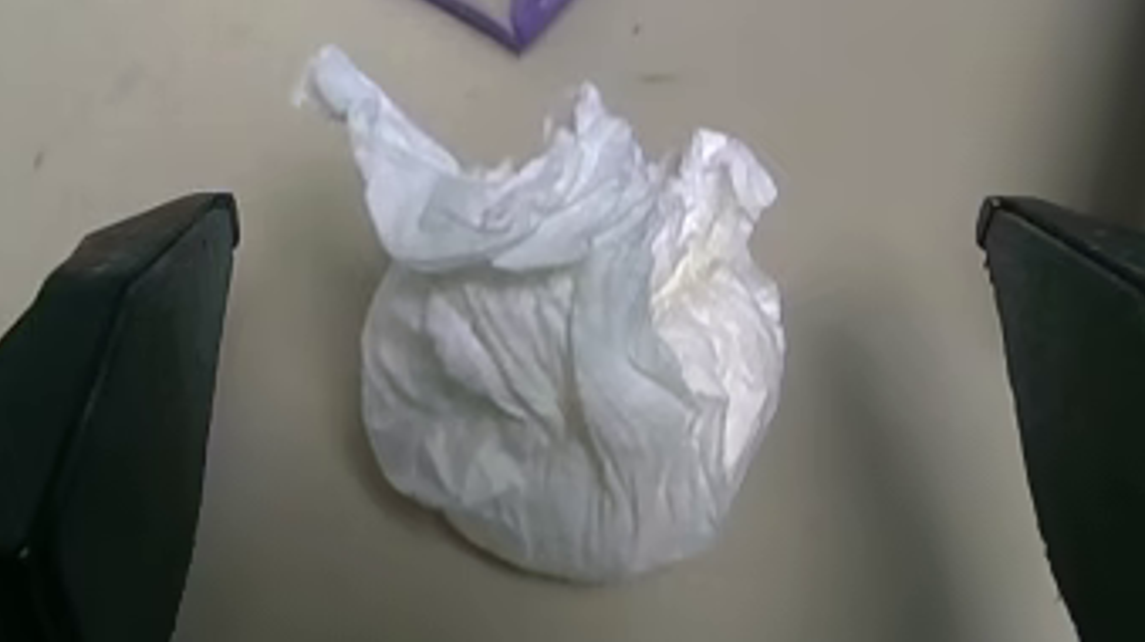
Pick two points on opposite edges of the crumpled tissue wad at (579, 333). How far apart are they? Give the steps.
Actual span ≈ 4.4 cm
Endpoints: (369, 305), (780, 360)
Span in the image = sqrt((780 - 369)^2 + (360 - 305)^2) = 415 px
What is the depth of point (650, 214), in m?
0.12
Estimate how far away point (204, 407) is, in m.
0.11
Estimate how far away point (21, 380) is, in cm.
8.9
